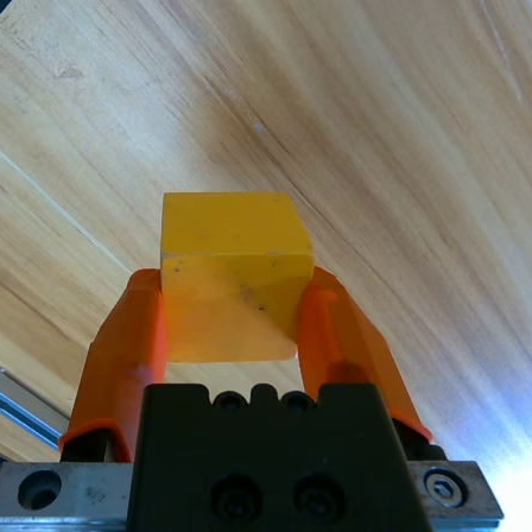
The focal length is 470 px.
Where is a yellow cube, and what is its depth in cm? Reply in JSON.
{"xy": [236, 249], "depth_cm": 12.6}
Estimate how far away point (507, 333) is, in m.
0.27
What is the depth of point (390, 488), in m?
0.07
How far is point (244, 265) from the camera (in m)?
0.13
